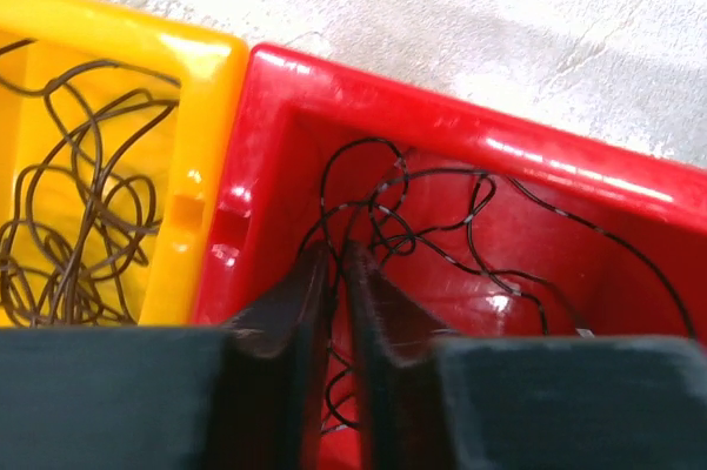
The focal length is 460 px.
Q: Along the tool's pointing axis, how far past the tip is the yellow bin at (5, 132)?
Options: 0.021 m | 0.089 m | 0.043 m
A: 0.043 m
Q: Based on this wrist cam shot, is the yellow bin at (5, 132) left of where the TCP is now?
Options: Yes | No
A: Yes
